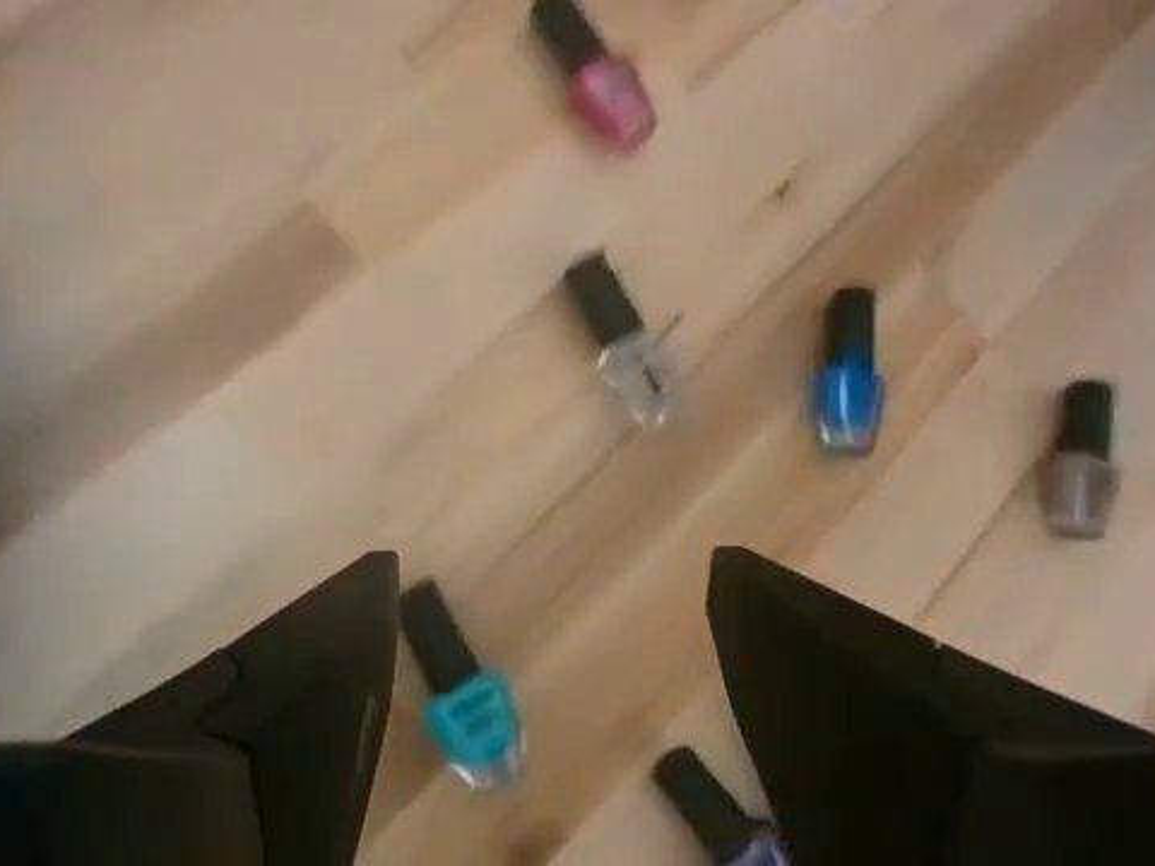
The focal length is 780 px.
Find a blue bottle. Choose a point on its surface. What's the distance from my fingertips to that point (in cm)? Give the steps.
Where the fingertips would meet: at (565, 576), depth ≈ 11.0 cm
Blue bottle: at (845, 374), depth ≈ 27.3 cm
Forward = object depth - fingertip depth = 27.3 - 11.0 = 16.3 cm
Right of the fingertips ≈ 11.4 cm
Down from the fingertips ≈ -4.2 cm
Straight-line distance = sqrt(forward^2 + right^2 + down^2) = sqrt(16.3^2 + 11.4^2 + (-4.2)^2) = 20.3 cm
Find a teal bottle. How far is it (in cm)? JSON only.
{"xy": [468, 706], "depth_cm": 22.5}
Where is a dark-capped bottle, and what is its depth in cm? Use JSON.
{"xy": [718, 809], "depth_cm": 23.8}
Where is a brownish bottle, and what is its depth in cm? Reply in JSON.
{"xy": [1081, 463], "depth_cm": 29.3}
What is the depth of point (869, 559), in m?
0.28
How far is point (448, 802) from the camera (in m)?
0.23
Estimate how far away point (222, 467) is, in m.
0.23
